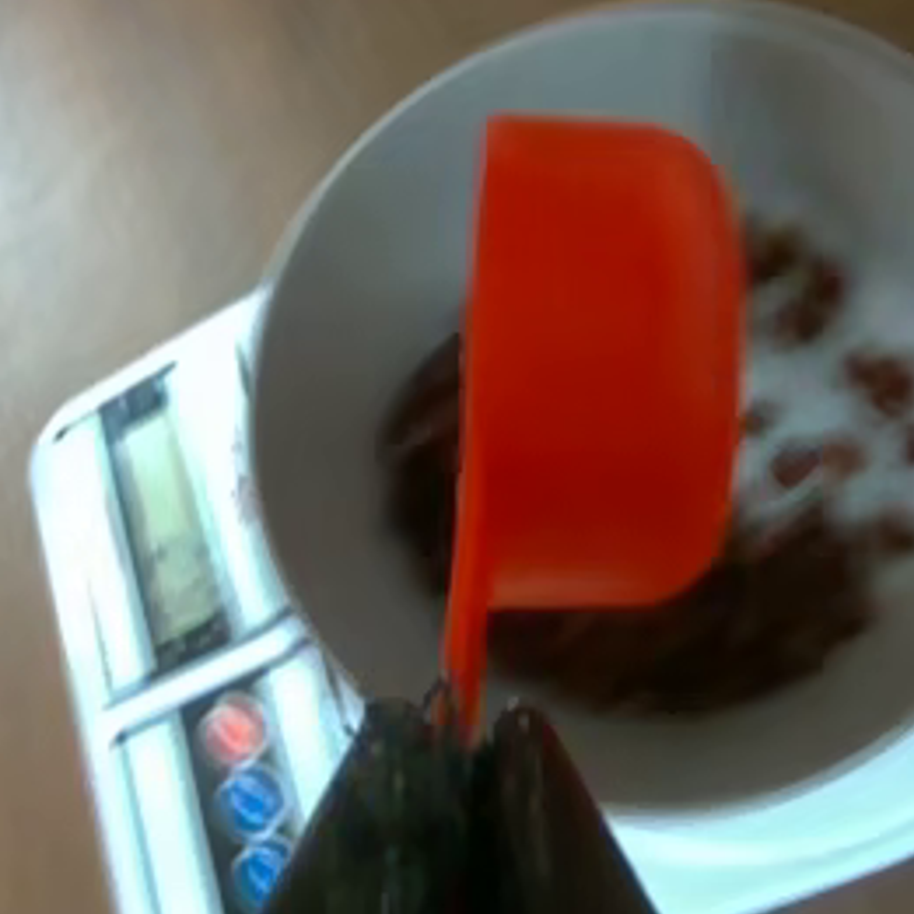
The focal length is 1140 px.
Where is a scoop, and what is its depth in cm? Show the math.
Location: (607, 253)
Opposite edges: (465, 421), (738, 437)
Size in the image = √((738 - 465)² + (437 - 421)²) = 273 px
True size ≈ 2.6 cm
Depth = focal length · true size / size in the image = 1140 · 2.6 / 273 = 10.9 cm
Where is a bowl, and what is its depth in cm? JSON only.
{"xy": [880, 751], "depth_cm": 13.9}
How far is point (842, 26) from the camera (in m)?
0.263
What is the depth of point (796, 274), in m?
0.202
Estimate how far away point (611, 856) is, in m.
0.067
